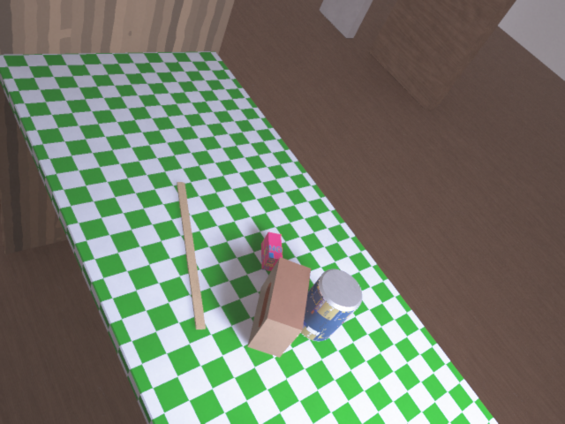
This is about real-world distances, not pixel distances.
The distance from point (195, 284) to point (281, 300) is 6.0in.
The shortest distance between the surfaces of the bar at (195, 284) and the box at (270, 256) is 4.6in.
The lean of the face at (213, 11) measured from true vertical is 0°.
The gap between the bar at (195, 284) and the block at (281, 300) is 2.8in.
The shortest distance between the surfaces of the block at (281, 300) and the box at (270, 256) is 1.4in.
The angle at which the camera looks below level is 44°.
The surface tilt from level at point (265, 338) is 90°.
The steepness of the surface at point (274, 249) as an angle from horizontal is 1°.
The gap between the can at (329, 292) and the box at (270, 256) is 2.9in.
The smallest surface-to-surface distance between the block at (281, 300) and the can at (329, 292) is 0.4in.
